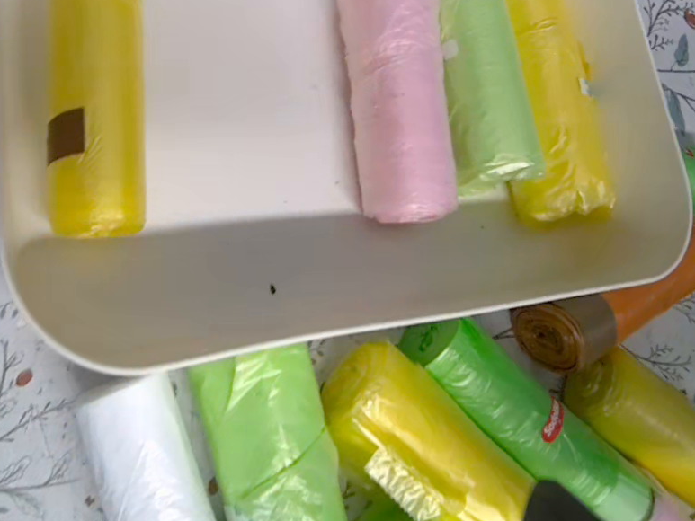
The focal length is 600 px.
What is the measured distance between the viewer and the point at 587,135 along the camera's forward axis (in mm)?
388

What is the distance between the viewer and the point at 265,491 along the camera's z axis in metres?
0.27

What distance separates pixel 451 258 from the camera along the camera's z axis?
1.246ft

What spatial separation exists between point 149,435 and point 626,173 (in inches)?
12.06

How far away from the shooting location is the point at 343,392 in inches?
12.05

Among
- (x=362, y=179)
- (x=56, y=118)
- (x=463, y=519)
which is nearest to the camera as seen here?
(x=56, y=118)

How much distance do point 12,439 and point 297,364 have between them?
130 millimetres

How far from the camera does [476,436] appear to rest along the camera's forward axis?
12.89 inches

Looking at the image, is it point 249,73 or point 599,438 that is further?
point 599,438

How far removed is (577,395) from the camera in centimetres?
40.0

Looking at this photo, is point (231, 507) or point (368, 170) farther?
point (368, 170)

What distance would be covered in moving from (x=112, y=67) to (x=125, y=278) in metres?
0.10

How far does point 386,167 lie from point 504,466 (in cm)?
14.8

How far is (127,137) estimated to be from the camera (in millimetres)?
250

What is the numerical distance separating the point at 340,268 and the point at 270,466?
111mm

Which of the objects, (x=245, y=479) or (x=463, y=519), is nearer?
(x=245, y=479)

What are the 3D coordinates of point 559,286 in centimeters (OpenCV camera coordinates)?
(10.1, 0.9, 33.8)

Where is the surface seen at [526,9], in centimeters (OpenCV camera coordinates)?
(10.6, -14.6, 38.7)

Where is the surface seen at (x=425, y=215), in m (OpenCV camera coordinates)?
(0.038, -0.024, 0.336)

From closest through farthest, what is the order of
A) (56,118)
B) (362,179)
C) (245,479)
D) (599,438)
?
(56,118) → (245,479) → (362,179) → (599,438)

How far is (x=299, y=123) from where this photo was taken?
34.3 cm

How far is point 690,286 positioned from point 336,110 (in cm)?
24.4

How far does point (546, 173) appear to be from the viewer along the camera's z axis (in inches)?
15.02
